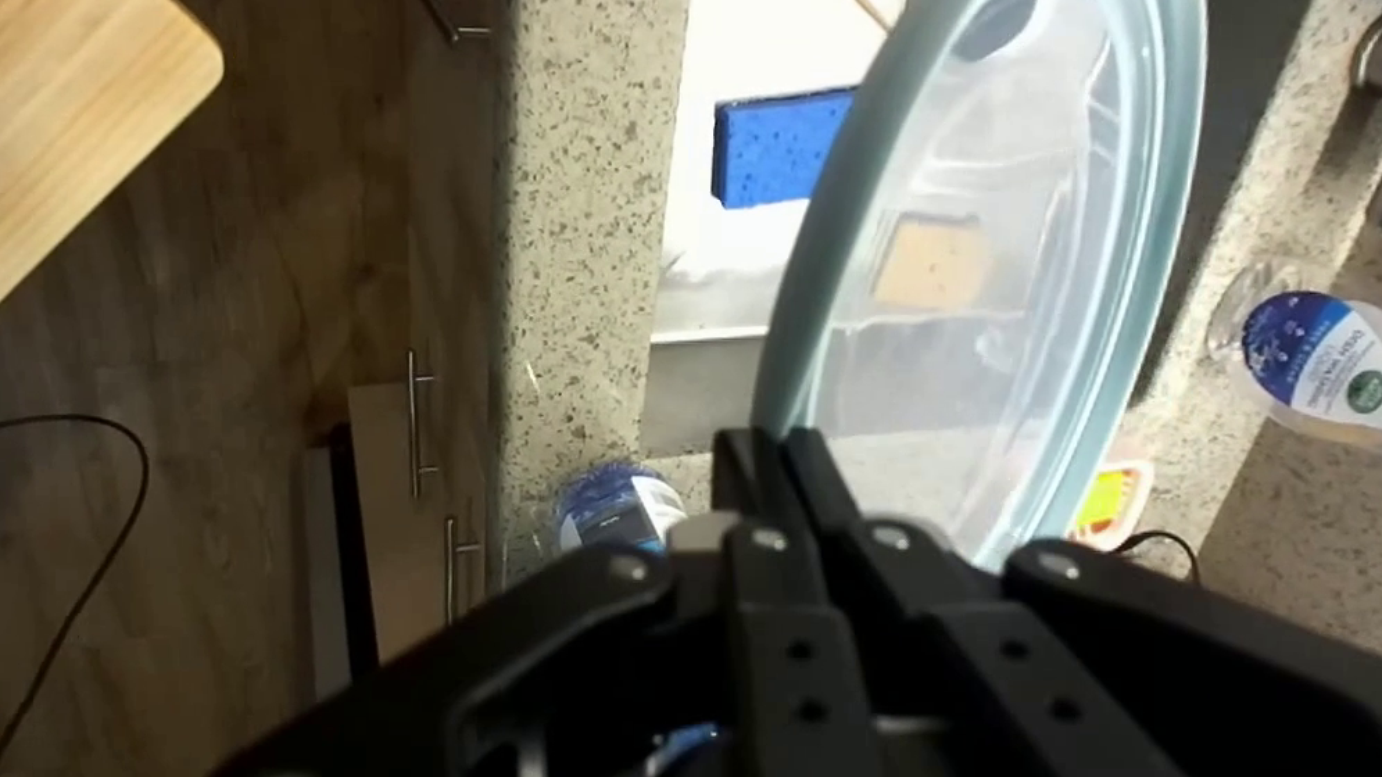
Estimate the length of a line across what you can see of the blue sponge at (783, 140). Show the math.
True size ≈ 7.4 cm
Edges: (778, 96), (791, 199)
Size in pixels = √((791 − 778)² + (199 − 96)²) = 104 px
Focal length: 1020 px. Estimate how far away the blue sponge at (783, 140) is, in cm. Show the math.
Depth = focal length × true size ÷ size in pixels = 1020 × 7.4 ÷ 104 = 72.6 cm
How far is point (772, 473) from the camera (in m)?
0.15
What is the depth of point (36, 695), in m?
1.72
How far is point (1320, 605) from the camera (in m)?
0.79
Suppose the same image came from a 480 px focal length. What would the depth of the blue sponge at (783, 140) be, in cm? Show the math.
Depth = focal length × true size ÷ size in pixels = 480 × 7.4 ÷ 104 = 34.2 cm
